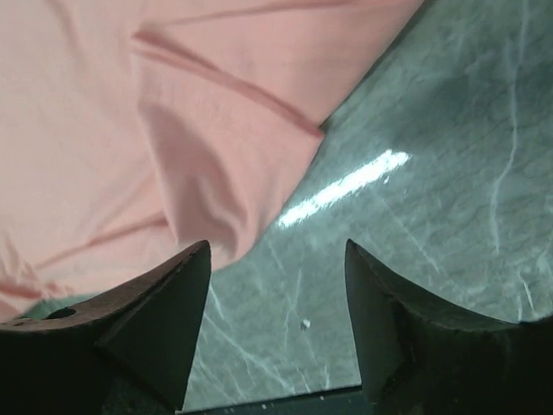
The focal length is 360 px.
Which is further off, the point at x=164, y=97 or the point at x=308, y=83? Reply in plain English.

It's the point at x=164, y=97.

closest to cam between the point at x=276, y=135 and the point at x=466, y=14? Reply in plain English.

I'd say the point at x=466, y=14.

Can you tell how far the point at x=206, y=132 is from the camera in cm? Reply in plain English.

Roughly 23.2 cm from the viewpoint.

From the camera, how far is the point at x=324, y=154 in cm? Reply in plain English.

Roughly 20.7 cm from the viewpoint.

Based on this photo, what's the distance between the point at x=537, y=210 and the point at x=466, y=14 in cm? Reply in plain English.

It's about 10.2 cm.

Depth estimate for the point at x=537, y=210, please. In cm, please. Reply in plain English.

Roughly 17.5 cm.

